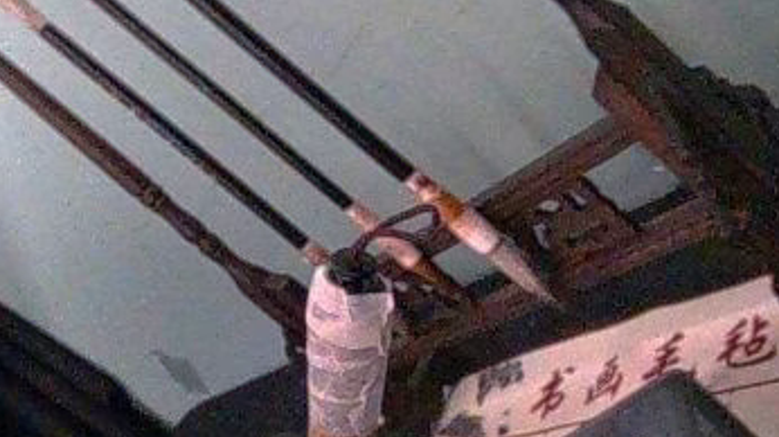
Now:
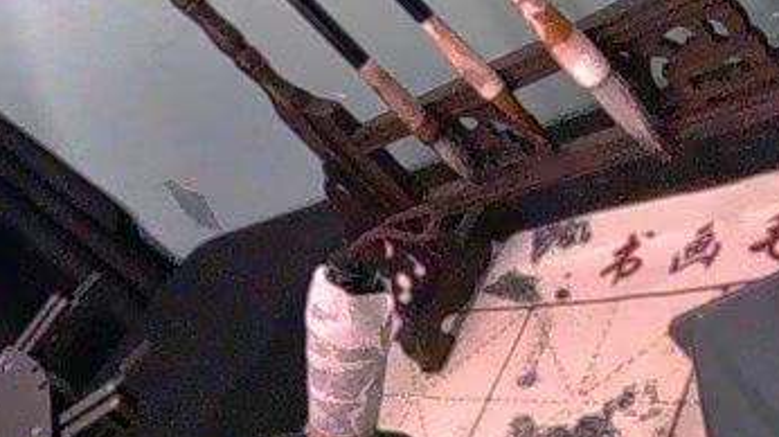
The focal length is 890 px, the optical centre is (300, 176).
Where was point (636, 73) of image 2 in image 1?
[524, 238]
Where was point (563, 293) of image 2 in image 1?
[504, 429]
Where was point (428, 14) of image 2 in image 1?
[351, 202]
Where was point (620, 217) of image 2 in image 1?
[545, 356]
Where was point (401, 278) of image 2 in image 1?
hidden
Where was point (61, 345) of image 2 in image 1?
out of view
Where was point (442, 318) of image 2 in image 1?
out of view
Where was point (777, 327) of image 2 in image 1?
out of view
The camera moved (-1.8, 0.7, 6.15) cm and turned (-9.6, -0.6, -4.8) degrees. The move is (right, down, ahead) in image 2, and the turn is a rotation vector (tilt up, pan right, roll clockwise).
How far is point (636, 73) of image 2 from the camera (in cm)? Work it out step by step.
Match in image 1: (524, 238)
Lens distortion: small
With the camera's turn undone = (524, 238) rotated by (9.6, 0.6, 4.8) degrees = (534, 108)
Disparity in x = 534 - 636 = -102 px
Pixels from centre = 534 - 300 = 234 px
Depth = (focal length * move right - pixels from centre * move ahead) / disparity = (890 * (-1.8) - 234 * 6.15) / (-102) = (-1602 - 1439.1) / (-102) = -3041.1 / (-102) = 29.8 cm
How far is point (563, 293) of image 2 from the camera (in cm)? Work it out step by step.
Match in image 1: (504, 429)
Lens distortion: small
With the camera's turn undone = (504, 429) rotated by (9.6, 0.6, 4.8) degrees = (492, 290)
Disparity in x = 492 - 563 = -71 px
Pixels from centre = 492 - 300 = 192 px
Depth = (focal length * move right - pixels from centre * move ahead) / disparity = (890 * (-1.8) - 192 * 6.15) / (-71) = (-1602 - 1180.8) / (-71) = -2782.8 / (-71) = 39.2 cm
